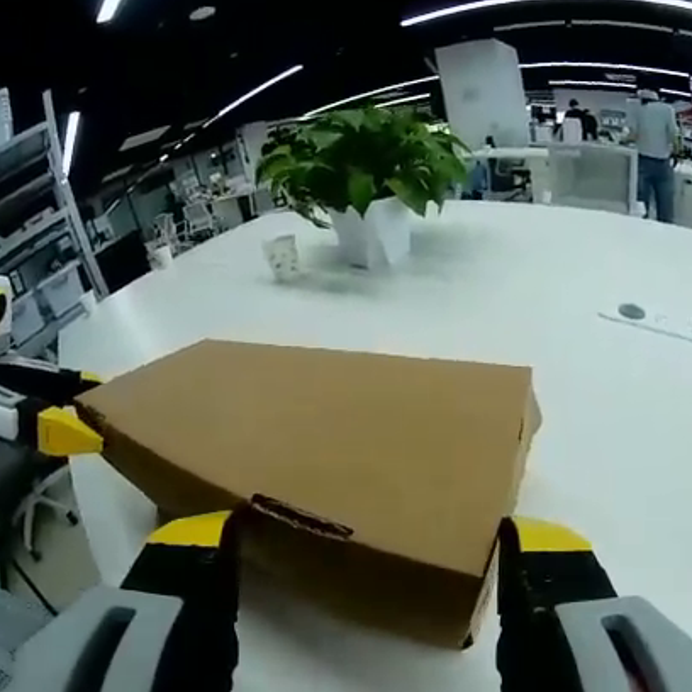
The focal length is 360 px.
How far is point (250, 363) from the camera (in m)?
0.23
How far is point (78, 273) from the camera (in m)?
1.64
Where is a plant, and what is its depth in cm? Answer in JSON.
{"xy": [350, 158], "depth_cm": 52.3}
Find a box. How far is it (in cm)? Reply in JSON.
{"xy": [375, 463], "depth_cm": 12.0}
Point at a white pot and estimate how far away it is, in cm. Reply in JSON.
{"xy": [375, 239], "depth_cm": 63.0}
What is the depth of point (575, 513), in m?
0.20
